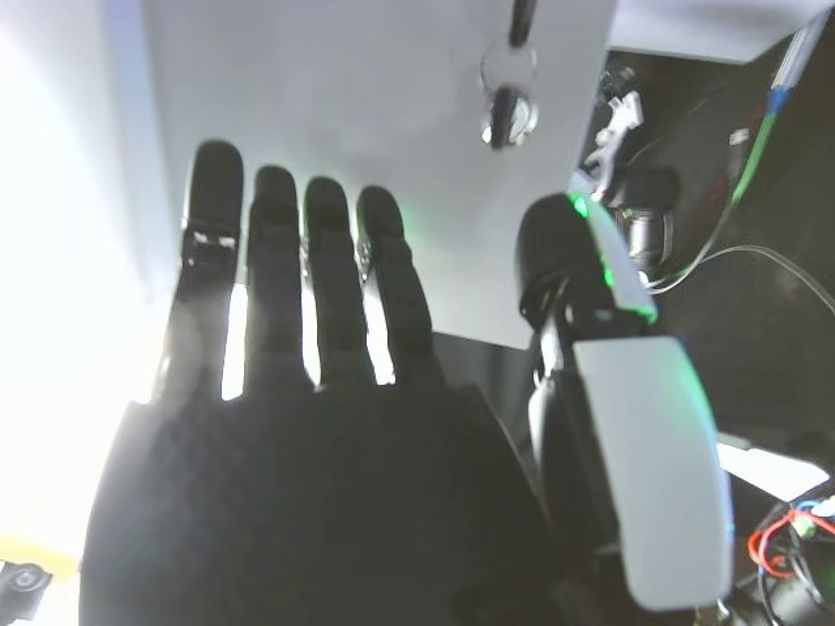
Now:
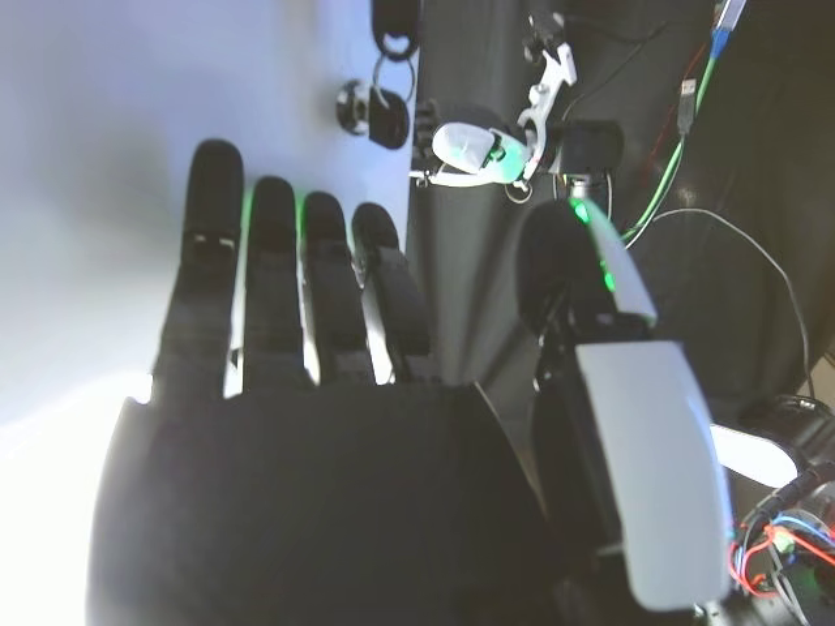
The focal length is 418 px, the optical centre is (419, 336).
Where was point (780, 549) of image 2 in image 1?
[801, 533]
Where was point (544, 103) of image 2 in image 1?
[610, 144]
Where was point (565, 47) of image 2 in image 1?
[634, 93]
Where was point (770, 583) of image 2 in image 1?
[788, 564]
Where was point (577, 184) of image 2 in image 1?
[638, 220]
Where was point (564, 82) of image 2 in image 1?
[630, 125]
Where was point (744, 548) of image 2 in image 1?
[765, 532]
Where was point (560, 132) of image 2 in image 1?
[624, 173]
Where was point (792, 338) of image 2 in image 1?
out of view
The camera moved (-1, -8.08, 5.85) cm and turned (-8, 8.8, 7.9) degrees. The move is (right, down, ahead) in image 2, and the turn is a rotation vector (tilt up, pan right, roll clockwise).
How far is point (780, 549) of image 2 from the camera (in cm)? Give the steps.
In image 1: (801, 533)
Lens distortion: too large to triangulate
Depth ≈ 25.5 cm
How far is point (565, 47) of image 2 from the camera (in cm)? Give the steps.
In image 1: (634, 93)
Lens distortion: too large to triangulate
Depth ≈ 34.2 cm
